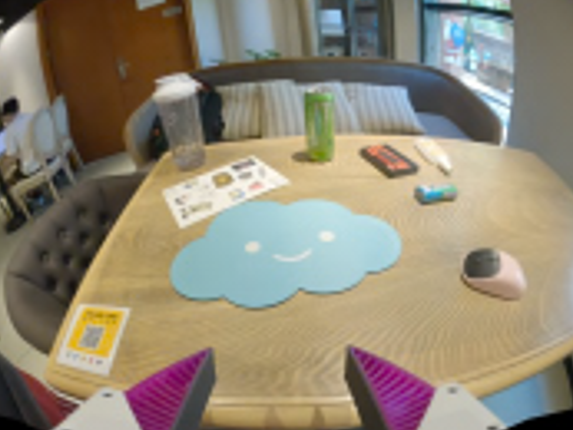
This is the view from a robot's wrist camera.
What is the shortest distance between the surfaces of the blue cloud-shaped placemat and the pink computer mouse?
About 9 cm
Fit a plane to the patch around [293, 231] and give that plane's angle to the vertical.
About 89°
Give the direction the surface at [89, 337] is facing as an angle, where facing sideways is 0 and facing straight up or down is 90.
About 89°
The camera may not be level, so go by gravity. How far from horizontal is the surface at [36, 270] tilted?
About 79°
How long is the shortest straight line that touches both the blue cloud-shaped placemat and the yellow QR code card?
About 7 cm
